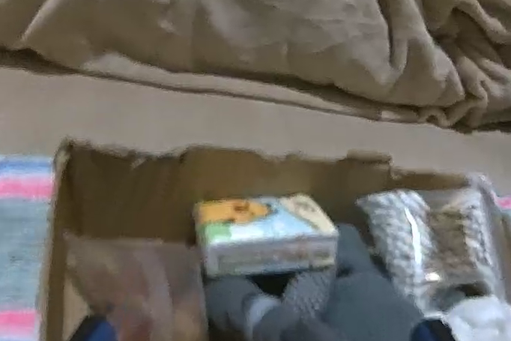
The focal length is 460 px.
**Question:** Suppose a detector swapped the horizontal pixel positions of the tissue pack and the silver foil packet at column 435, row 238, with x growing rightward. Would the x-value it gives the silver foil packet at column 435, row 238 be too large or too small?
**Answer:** too small

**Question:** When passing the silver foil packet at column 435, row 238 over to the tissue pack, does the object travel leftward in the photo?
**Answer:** yes

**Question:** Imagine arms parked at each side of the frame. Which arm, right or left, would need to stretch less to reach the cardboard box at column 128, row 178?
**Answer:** left

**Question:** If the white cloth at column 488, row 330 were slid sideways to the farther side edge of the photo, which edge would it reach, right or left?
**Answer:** left

